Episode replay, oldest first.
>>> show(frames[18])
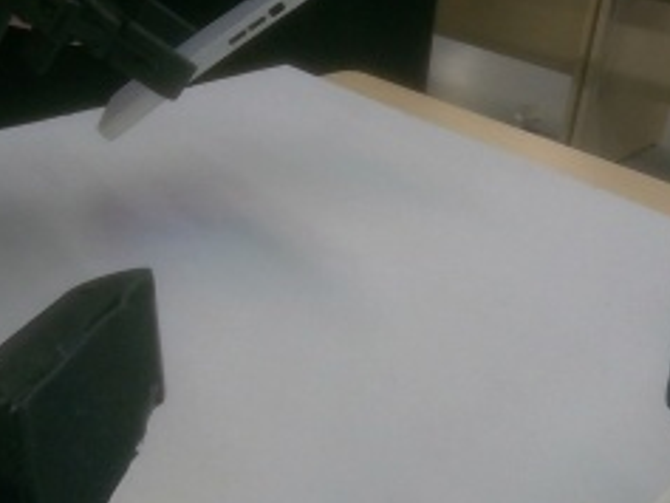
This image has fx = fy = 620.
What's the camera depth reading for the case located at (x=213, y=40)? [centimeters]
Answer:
Approximately 34.4 cm.
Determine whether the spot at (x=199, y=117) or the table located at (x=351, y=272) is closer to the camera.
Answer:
The nearer one is the table located at (x=351, y=272).
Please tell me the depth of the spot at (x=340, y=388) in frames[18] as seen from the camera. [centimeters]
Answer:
28.8 cm, roughly.
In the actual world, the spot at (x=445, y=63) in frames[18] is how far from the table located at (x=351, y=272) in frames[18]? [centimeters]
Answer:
That's roughly 269.9 cm.
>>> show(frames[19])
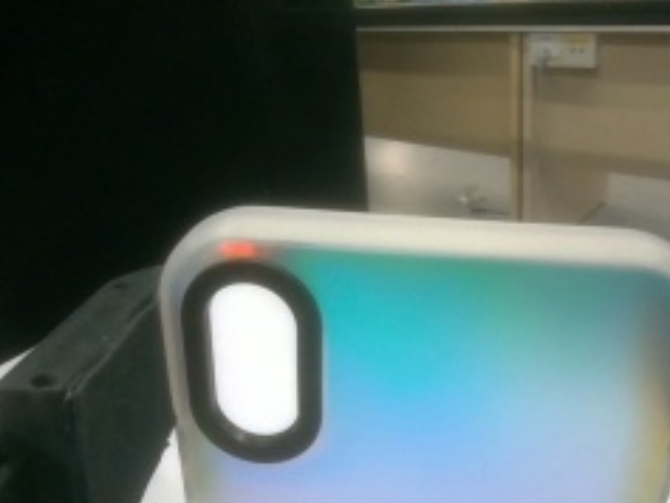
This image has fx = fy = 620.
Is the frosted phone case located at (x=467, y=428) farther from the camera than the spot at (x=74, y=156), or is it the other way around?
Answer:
The spot at (x=74, y=156) is the farther one.
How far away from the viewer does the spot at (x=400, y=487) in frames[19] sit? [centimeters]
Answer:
Approximately 7.6 cm.
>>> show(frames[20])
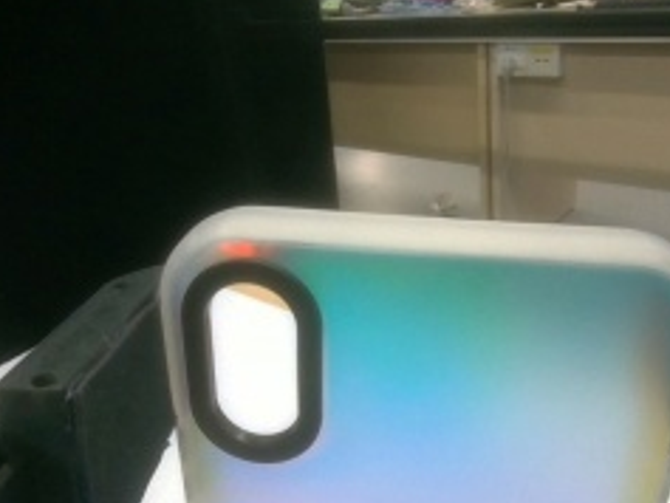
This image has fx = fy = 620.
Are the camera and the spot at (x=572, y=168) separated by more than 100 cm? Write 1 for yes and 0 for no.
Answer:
1
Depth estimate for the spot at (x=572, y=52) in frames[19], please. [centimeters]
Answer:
150.2 cm, roughly.
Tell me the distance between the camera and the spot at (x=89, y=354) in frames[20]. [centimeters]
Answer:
About 7.1 cm from the camera.
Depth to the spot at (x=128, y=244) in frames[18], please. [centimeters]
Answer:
Maybe 39.3 cm.
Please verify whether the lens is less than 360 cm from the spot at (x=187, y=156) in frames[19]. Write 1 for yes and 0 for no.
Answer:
1
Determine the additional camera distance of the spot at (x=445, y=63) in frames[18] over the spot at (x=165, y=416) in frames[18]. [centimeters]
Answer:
The spot at (x=445, y=63) in frames[18] is 259.0 cm farther back.
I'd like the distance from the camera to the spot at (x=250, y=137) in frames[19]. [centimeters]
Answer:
157.5 cm from the camera.
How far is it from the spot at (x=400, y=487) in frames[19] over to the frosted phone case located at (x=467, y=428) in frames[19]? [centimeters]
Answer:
~1.2 cm
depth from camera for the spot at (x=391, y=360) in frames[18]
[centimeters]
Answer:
About 30.4 cm.
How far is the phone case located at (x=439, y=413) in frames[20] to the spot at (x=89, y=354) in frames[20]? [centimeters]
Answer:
4.1 cm or so.
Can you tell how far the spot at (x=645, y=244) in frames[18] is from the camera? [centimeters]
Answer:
Estimated at 39.2 cm.
